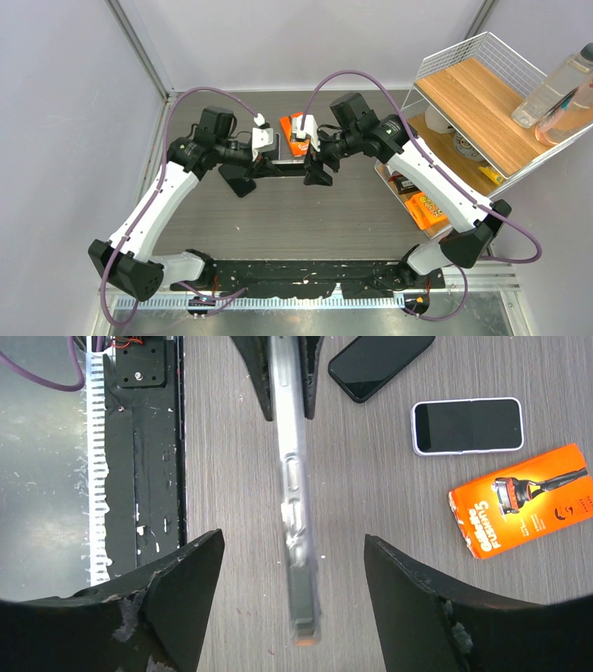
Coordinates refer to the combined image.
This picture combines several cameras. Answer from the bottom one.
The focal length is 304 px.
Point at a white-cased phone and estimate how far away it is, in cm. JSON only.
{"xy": [468, 424], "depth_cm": 41.8}
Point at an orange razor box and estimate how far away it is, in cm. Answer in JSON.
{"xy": [528, 501], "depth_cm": 40.1}
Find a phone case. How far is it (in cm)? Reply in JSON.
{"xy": [294, 512], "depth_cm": 11.0}
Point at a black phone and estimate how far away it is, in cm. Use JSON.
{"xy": [381, 365], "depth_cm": 42.3}
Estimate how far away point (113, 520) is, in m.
0.42
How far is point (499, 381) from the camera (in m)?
0.43
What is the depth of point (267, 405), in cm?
13.7
